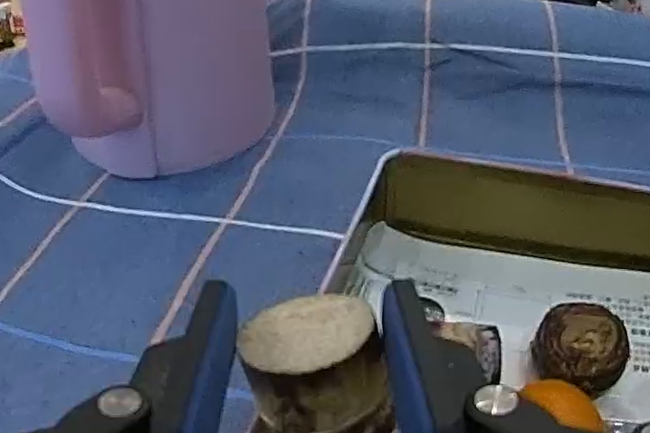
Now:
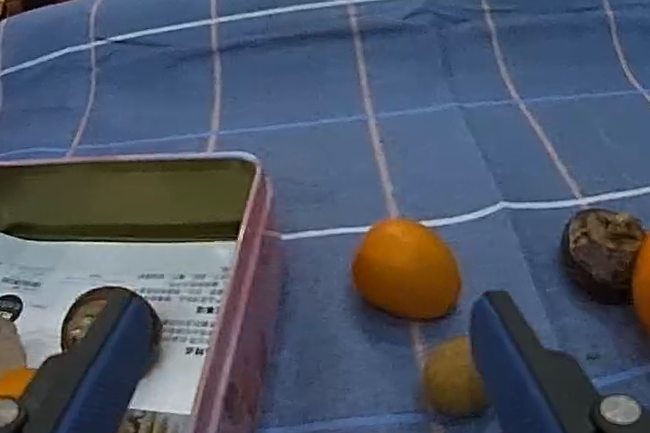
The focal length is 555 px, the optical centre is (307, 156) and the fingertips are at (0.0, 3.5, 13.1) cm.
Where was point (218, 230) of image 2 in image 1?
[631, 261]
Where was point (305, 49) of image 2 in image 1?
[629, 101]
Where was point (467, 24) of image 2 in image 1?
out of view
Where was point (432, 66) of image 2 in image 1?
out of view
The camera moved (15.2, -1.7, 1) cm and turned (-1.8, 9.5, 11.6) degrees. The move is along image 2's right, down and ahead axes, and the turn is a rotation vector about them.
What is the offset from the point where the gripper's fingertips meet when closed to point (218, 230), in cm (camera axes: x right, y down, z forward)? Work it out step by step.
In image 1: (631, 261)
Lens distortion: too large to triangulate
Depth ≈ 23.0 cm
Right of the camera = (x - centre x) × depth / focal length = (218 - 307) × 23.0 / 555 = -3.7 cm
Down from the camera = (y - centre y) × depth / focal length = (230 - 156) × 23.0 / 555 = 3.1 cm
From the fingertips = (right, down, depth) - fingertips = (-3.7, 3.1, 23.0) - (0.0, 3.5, 13.1) = (-3.7, -0.4, 9.9) cm
Between the fingers? no
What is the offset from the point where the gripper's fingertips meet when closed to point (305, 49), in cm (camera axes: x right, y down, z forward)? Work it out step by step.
In image 1: (629, 101)
Lens distortion: too large to triangulate
Depth ≈ 34.3 cm
Right of the camera = (x - centre x) × depth / focal length = (305 - 307) × 34.3 / 555 = -0.1 cm
Down from the camera = (y - centre y) × depth / focal length = (49 - 156) × 34.3 / 555 = -6.6 cm
From the fingertips = (right, down, depth) - fingertips = (-0.1, -6.6, 34.3) - (0.0, 3.5, 13.1) = (-0.1, -10.1, 21.2) cm
Between the fingers? no
